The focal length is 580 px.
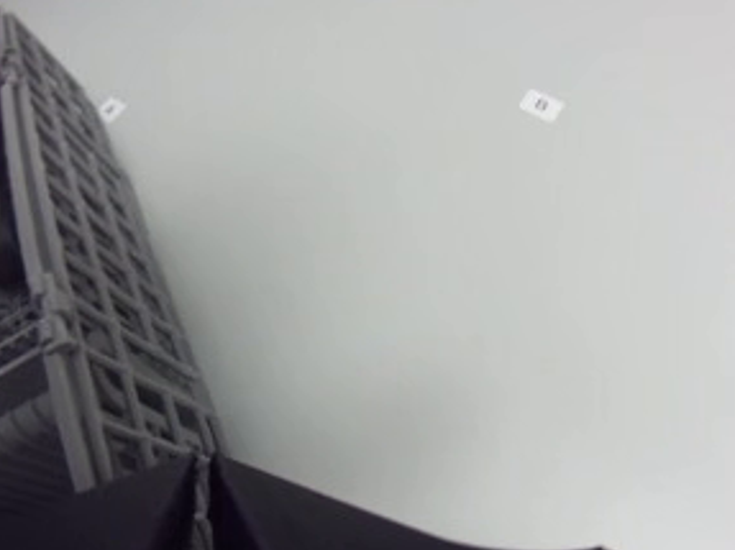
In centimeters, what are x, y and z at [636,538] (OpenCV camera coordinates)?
(10.0, 8.6, 17.3)

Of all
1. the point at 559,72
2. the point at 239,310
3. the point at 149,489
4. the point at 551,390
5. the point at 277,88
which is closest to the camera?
the point at 149,489

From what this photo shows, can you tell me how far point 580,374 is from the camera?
20.3cm

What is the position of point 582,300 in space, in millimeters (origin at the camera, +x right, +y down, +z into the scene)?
(84, 8, 216)

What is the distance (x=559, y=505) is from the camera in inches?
7.22

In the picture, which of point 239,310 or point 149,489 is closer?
point 149,489

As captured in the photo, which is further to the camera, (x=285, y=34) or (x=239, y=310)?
(x=285, y=34)

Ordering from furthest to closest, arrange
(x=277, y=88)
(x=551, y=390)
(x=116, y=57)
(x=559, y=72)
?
1. (x=116, y=57)
2. (x=277, y=88)
3. (x=559, y=72)
4. (x=551, y=390)

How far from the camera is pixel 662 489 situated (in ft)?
0.59

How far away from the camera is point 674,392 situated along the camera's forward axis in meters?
0.19

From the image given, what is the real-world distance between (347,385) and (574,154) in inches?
5.58

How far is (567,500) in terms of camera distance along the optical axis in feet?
0.60

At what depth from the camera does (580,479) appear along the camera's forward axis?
186 millimetres

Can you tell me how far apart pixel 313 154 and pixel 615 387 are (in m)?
0.16

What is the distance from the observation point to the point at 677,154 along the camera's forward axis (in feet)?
0.78

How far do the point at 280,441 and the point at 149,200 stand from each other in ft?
0.45

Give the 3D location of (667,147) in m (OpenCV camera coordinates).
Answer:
(0.142, -0.059, 0.241)

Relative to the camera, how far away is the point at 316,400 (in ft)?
0.70

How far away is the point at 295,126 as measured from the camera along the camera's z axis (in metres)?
0.27

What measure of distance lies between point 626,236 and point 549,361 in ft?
0.21

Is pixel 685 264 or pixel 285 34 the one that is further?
pixel 285 34

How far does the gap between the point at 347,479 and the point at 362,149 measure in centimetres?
14.4
